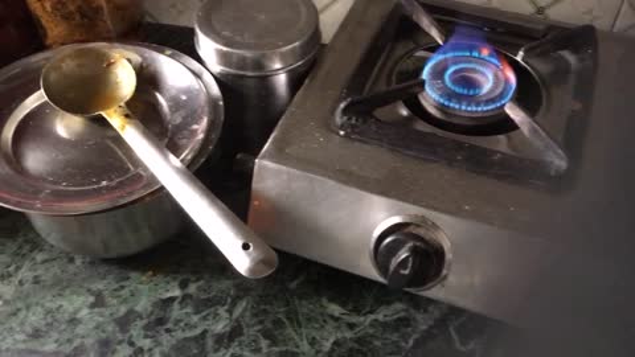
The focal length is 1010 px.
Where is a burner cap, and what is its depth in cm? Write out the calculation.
Position in the image: (467, 81)
Edge pixels: (423, 78), (515, 81)
Size in pixels = sqrt((515 - 423)^2 + (81 - 78)^2) = 92 px
Real size ≈ 8.5 cm
Depth = focal length * real size / size in pixels = 1010 * 8.5 / 92 = 93.3 cm
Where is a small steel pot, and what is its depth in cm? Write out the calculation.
Position in the image: (113, 228)
Edge pixels: (41, 236), (183, 218)
Size in pixels = sqrt((183 - 41)^2 + (236 - 218)^2) = 143 px
Real size ≈ 12.6 cm
Depth = focal length * real size / size in pixels = 1010 * 12.6 / 143 = 89.0 cm
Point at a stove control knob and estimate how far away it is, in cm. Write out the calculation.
Position in the image: (410, 259)
Edge pixels: (375, 251), (445, 269)
Size in pixels = sqrt((445 - 375)^2 + (269 - 251)^2) = 72 px
Real size ≈ 5.9 cm
Depth = focal length * real size / size in pixels = 1010 * 5.9 / 72 = 82.8 cm
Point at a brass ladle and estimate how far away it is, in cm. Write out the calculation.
Position in the image: (107, 98)
Edge pixels: (62, 53), (269, 273)
Size in pixels = sqrt((269 - 62)^2 + (273 - 53)^2) = 302 px
Real size ≈ 27.5 cm
Depth = focal length * real size / size in pixels = 1010 * 27.5 / 302 = 92.0 cm
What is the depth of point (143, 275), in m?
0.933
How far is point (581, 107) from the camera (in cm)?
92.5
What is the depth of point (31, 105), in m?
0.969
